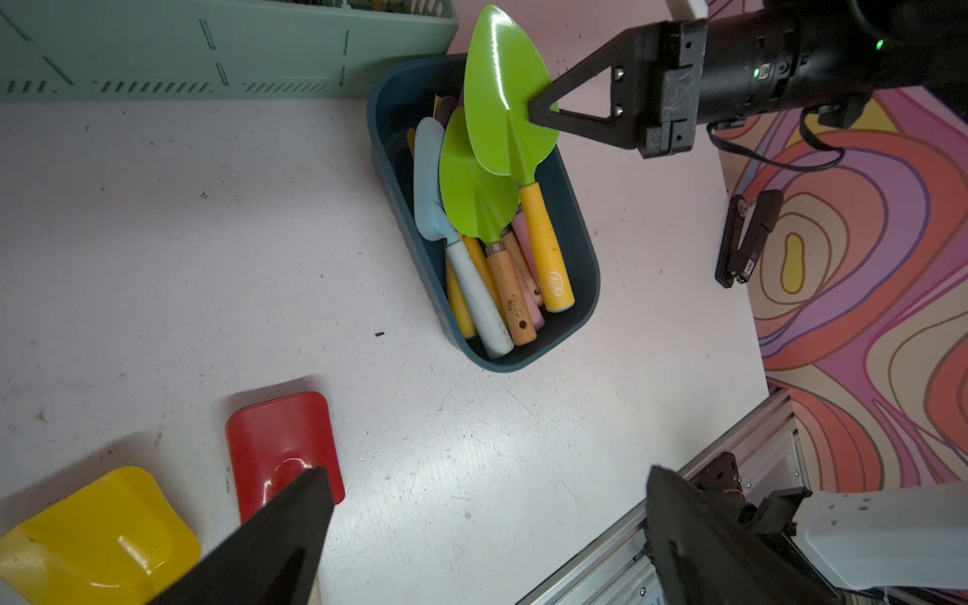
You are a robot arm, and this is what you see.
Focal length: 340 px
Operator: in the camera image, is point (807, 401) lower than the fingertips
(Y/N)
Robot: N
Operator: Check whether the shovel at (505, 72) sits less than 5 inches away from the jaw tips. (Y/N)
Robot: N
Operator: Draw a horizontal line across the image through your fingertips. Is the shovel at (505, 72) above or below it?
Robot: above
